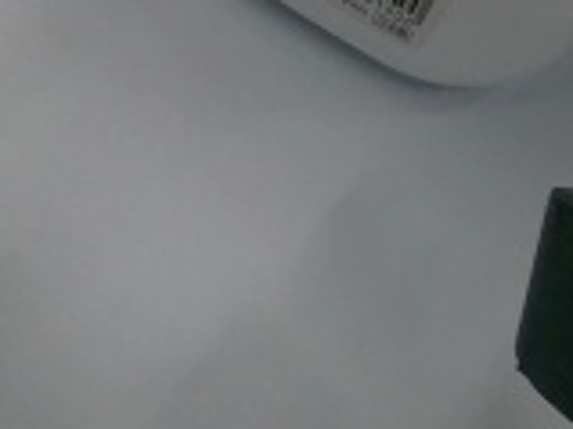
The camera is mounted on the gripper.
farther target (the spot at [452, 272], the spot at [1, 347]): the spot at [452, 272]
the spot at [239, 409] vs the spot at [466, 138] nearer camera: the spot at [239, 409]
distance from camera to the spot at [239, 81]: 0.149 metres
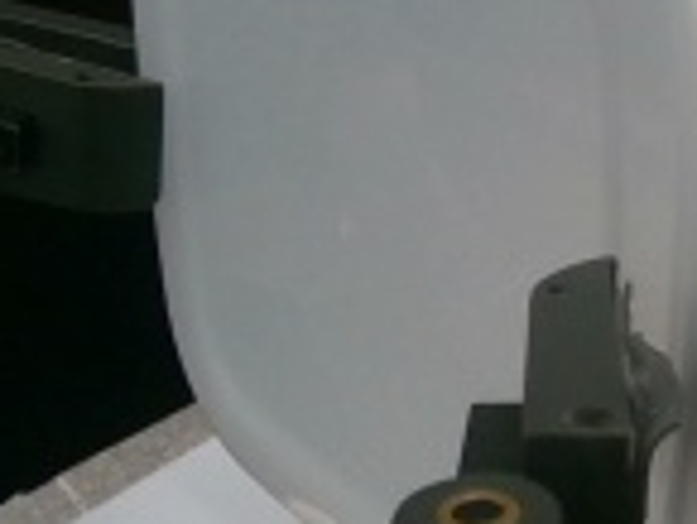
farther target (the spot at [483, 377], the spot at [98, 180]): the spot at [98, 180]
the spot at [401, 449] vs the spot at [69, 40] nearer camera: the spot at [401, 449]
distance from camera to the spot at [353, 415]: 0.187 metres
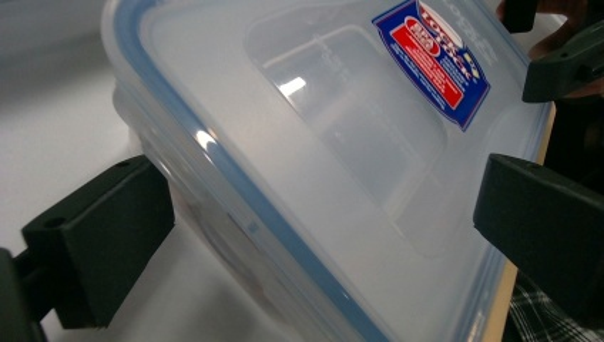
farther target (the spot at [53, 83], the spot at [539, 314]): the spot at [539, 314]
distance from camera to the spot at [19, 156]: 0.105 metres
